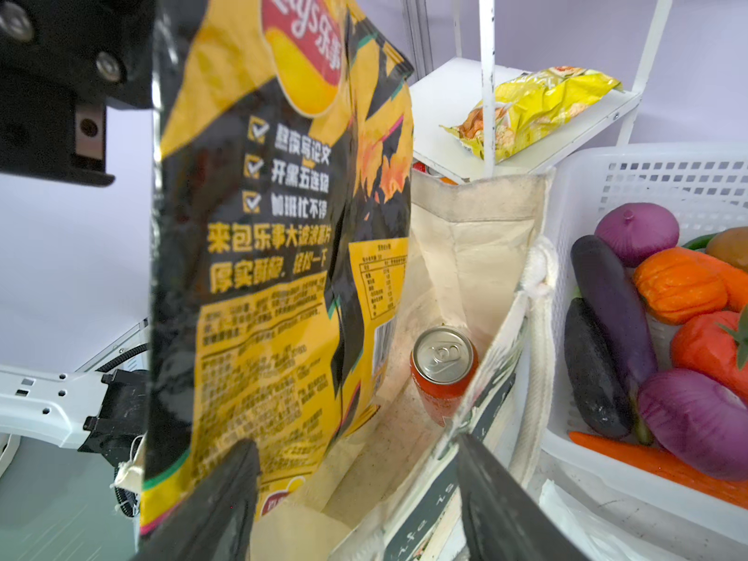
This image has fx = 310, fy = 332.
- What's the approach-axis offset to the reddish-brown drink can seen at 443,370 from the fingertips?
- 15.1 centimetres.
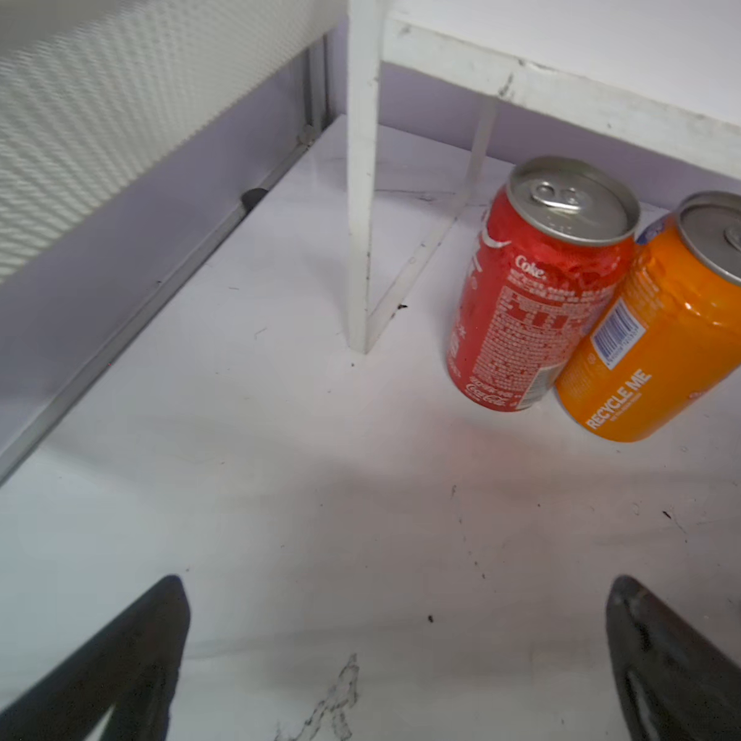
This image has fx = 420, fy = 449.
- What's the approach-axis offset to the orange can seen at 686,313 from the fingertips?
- 9.0 centimetres.
